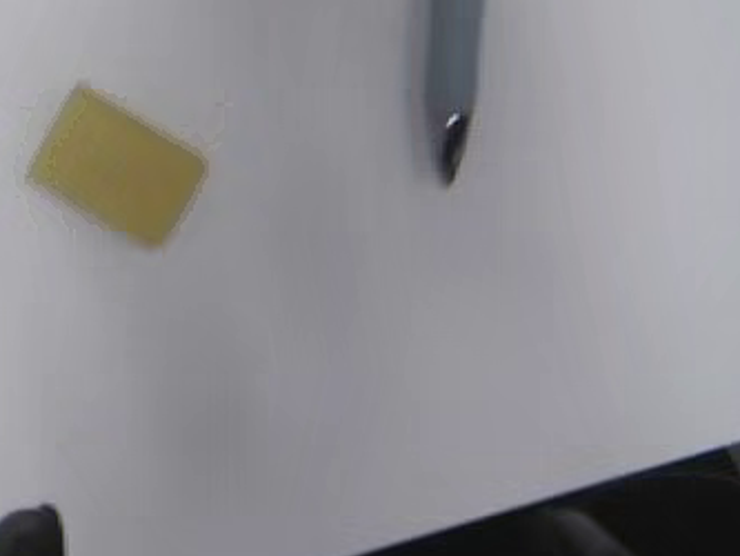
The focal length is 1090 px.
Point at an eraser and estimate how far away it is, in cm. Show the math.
Location: (103, 161)
Edge pixels: (51, 129), (186, 210)
Size in the image = sqrt((186 - 51)^2 + (210 - 129)^2) = 157 px
Real size: about 3.2 cm
Depth = focal length * real size / size in the image = 1090 * 3.2 / 157 = 22.2 cm
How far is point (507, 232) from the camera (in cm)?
25.3
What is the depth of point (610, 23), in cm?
23.8
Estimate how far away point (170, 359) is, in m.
0.253
